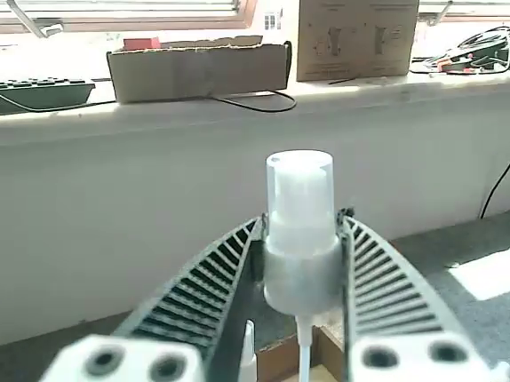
Question: need width of the cardboard carton near (x=200, y=66)
[A] 5.2cm [B] 14.4cm [C] 3.2cm [D] 8.7cm
Answer: [A]

Question: How far apart are the cardboard carton near (x=200, y=66) and the windowsill near (x=373, y=88) in real space, point to point?
[A] 22.8cm [B] 44.1cm
Answer: [A]

Question: What's the span of the cardboard carton near (x=200, y=66) along its longest direction?
[A] 35.6cm [B] 18.3cm [C] 9.4cm [D] 69.3cm
Answer: [B]

